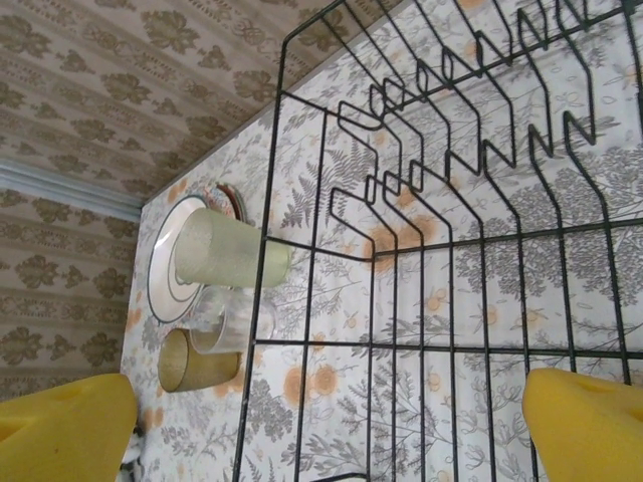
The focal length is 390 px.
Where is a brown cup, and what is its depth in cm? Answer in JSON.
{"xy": [186, 371], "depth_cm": 42.4}
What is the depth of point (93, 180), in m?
0.834
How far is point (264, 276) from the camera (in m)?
0.443
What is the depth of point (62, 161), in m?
0.766
